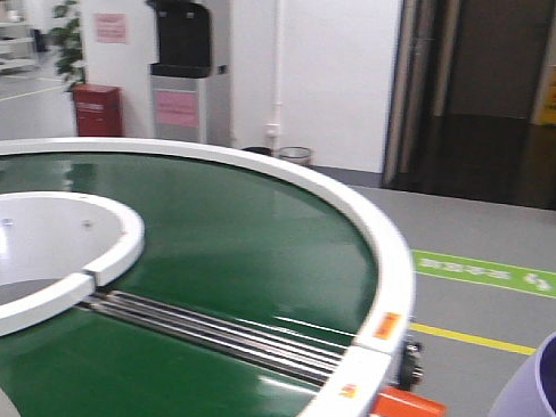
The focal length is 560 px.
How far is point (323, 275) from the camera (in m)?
1.119
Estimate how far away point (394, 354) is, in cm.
81.3
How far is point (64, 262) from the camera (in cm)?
148.8
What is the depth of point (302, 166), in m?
1.628
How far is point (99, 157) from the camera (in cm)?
188.6
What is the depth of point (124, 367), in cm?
85.0
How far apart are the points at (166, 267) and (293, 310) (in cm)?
29.9
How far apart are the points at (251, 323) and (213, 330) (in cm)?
7.0
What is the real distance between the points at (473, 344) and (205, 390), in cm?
177.9
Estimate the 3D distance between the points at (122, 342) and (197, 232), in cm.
45.8
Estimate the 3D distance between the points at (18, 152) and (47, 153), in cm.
9.1
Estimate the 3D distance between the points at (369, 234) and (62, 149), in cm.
114.7
